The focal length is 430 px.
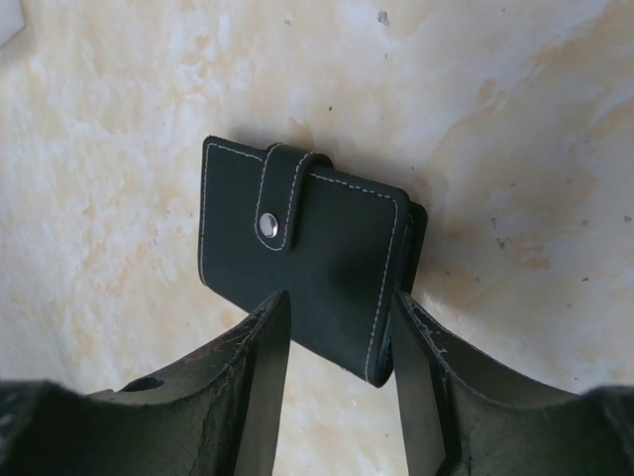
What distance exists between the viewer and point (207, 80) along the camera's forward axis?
0.676ft

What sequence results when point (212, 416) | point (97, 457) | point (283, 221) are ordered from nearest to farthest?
point (97, 457) → point (212, 416) → point (283, 221)

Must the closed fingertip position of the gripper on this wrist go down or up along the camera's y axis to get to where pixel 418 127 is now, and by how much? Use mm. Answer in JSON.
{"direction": "up", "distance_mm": 58}

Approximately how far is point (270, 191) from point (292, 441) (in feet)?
0.455

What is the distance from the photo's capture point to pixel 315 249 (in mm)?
160

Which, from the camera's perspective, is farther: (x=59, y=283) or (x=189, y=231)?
(x=59, y=283)

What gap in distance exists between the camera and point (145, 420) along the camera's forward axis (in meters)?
0.045

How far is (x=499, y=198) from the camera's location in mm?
128

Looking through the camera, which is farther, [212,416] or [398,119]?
[398,119]

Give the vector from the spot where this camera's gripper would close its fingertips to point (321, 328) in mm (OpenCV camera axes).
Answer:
(-6, 14, 18)

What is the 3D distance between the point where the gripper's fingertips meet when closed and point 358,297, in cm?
0.7

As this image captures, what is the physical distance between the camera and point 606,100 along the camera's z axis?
0.343 ft

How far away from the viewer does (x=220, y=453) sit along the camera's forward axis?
65mm

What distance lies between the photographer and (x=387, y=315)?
0.479ft

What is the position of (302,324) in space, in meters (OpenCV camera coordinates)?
(-0.005, 0.035, 0.173)

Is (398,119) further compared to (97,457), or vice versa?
(398,119)

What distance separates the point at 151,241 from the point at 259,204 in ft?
0.432

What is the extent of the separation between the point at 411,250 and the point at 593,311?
5.8 cm

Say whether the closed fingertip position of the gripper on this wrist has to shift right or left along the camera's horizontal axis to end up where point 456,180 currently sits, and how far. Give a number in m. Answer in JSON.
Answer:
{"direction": "right", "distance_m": 0.037}

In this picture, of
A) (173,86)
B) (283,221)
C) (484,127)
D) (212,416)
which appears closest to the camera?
(212,416)

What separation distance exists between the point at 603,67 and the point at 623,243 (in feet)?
0.152

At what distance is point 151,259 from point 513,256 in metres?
0.223

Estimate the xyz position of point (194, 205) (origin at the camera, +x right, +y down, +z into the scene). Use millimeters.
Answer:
(-65, -17, 235)

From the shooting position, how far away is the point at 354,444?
7.67 inches

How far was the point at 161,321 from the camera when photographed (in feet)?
0.946

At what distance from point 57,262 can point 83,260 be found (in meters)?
0.056

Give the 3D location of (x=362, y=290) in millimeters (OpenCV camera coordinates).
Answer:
(16, 18, 149)
